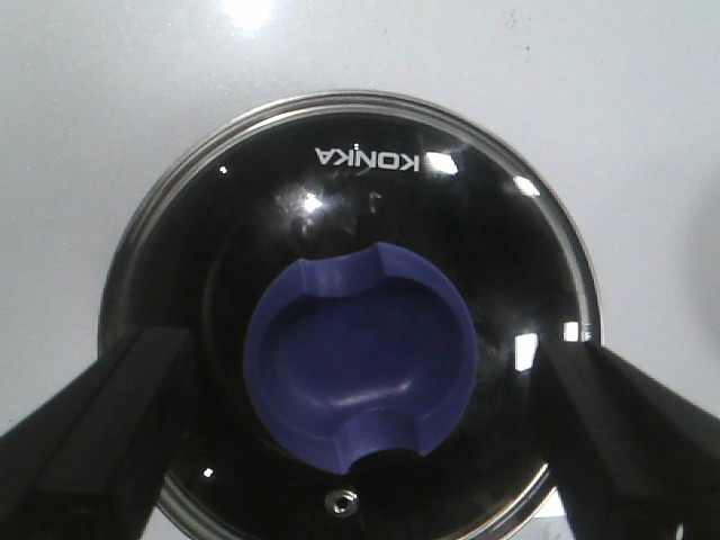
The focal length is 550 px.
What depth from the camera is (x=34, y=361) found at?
27.8cm

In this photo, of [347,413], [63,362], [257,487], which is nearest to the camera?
[347,413]

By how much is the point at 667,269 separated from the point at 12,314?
334 millimetres

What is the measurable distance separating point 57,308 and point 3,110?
105mm

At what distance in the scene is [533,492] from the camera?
0.624 ft

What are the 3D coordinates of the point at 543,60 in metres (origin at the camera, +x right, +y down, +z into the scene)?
(0.096, -0.097, 0.292)

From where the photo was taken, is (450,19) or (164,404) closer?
(164,404)

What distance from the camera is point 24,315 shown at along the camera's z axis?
0.279m

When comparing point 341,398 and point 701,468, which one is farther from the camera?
point 341,398

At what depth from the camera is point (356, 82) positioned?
0.946 ft

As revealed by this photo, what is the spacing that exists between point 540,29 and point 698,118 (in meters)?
0.095

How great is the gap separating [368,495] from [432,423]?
0.056 meters

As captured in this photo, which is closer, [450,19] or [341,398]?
[341,398]

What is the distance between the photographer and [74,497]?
2.58 inches

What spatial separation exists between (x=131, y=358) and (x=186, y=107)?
22.0cm

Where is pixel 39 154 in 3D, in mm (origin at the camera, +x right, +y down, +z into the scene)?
(-163, -46, 282)

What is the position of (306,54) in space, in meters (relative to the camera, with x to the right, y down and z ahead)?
(-0.028, -0.099, 0.289)

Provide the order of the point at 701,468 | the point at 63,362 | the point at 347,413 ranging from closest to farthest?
1. the point at 701,468
2. the point at 347,413
3. the point at 63,362

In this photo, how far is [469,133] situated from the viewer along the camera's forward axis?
19.6 cm

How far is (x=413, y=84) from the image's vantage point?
0.289m

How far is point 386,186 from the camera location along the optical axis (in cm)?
18.7

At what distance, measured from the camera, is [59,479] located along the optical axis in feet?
0.219

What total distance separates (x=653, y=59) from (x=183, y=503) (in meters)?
0.302
